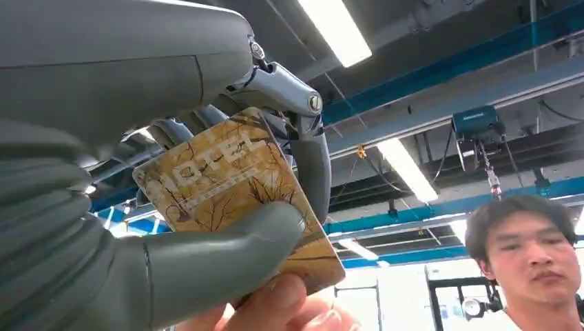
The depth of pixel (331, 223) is 356 cm.
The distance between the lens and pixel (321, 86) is 220 cm.
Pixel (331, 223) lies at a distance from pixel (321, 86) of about 189 cm.
